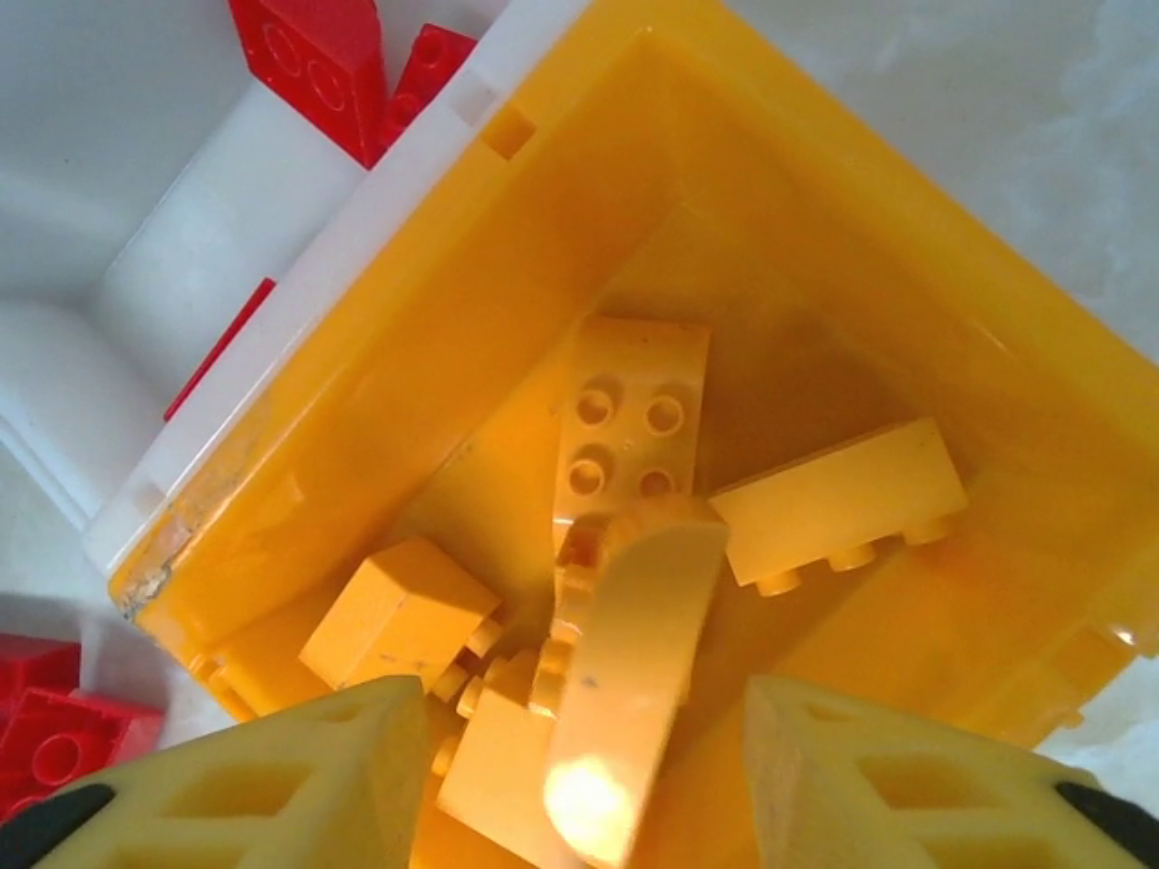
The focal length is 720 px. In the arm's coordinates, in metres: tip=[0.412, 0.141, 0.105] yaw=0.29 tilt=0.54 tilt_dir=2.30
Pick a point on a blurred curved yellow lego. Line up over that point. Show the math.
Blurred curved yellow lego: pixel (634, 652)
Spot straight below the gripper: (621, 658)
Gap right in the picture ≈ 0.001 m
Gap up in the picture ≈ 0.001 m
Picture right, in the arm's axes = (cos(yaw), sin(yaw)) = (cos(0.29), sin(0.29)) = (0.958, 0.286)
Picture up, in the arm's axes = (-sin(yaw), cos(yaw)) = (-0.286, 0.958)
Move = gap right * picture right + gap up * picture up = 0.001 * (0.958, 0.286) + 0.001 * (-0.286, 0.958) = (0.001, 0.001) m
Target = tip + move = (0.412, 0.141) + (0.001, 0.001) = (0.413, 0.142) m
Distance to move = sqrt(0.001^2 + 0.001^2) = 0.001 m
Lined up to begin with (within 0.02 m)? 0.001 < 0.02, so yes
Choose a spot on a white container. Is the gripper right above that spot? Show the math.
White container: pixel (200, 236)
Spot straight below the gripper: (621, 658)
Gap right in the picture ≈ -0.139 m
Gap up in the picture ≈ 0.101 m
Picture right, in the arm's axes = (cos(yaw), sin(yaw)) = (cos(0.29), sin(0.29)) = (0.958, 0.286)
Picture up, in the arm's axes = (-sin(yaw), cos(yaw)) = (-0.286, 0.958)
Move = gap right * picture right + gap up * picture up = -0.139 * (0.958, 0.286) + 0.101 * (-0.286, 0.958) = (-0.162, 0.057) m
Target = tip + move = (0.412, 0.141) + (-0.162, 0.057) = (0.250, 0.198) m
Distance to move = sqrt((-0.162)^2 + 0.057^2) = 0.172 m
Lined up (within 0.02 m)? 0.172 >= 0.02, so no
